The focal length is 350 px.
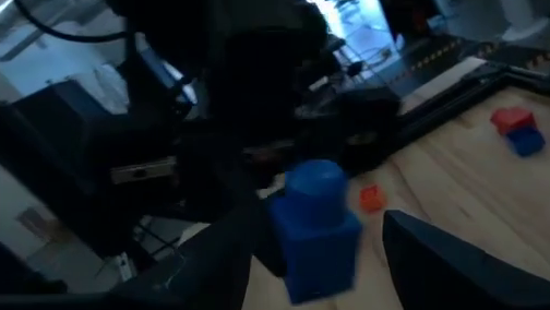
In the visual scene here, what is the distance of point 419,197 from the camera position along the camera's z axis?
18.94 inches

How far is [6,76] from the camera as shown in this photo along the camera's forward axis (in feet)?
13.514

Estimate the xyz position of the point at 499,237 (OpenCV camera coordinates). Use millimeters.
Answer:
(236, 87, 359)

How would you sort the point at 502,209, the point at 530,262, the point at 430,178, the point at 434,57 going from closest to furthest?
1. the point at 530,262
2. the point at 502,209
3. the point at 430,178
4. the point at 434,57

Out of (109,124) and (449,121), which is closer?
(109,124)

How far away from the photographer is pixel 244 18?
0.179 meters

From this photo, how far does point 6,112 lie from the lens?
587 mm

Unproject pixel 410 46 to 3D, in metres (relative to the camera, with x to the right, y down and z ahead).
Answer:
(1.447, -1.153, 3.717)

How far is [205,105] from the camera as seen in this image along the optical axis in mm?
209

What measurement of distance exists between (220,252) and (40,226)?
14.366ft

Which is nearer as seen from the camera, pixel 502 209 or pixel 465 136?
pixel 502 209

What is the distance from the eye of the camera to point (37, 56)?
418.1 cm

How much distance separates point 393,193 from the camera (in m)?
0.522

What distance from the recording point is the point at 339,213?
0.138 metres

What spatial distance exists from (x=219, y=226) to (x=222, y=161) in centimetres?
9.3

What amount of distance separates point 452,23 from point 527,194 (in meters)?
3.811

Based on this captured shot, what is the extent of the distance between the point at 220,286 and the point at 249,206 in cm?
9.1

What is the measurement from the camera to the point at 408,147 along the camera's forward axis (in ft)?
1.958

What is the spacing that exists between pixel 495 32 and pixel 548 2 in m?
0.373

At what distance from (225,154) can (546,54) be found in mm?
2732

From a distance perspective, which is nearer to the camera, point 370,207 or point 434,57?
point 370,207

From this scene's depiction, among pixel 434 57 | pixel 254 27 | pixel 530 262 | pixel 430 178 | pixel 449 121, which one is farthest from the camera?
pixel 434 57

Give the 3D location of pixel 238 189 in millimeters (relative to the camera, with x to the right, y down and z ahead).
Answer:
(-17, 17, 172)
